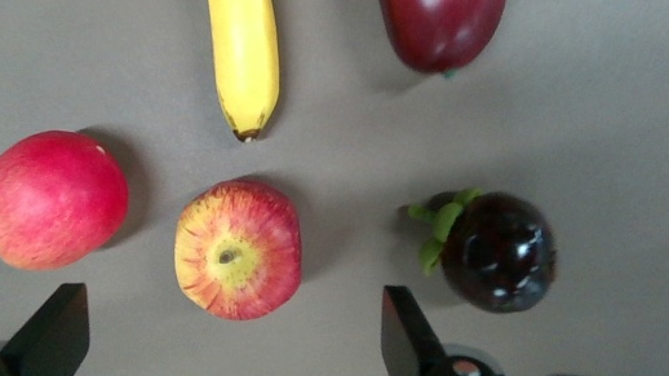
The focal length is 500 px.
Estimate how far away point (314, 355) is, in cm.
30.6
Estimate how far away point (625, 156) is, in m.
0.284
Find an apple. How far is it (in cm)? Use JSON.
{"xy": [238, 255], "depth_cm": 25.0}
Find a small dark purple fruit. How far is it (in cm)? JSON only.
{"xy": [492, 242], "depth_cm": 24.4}
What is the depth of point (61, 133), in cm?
27.9
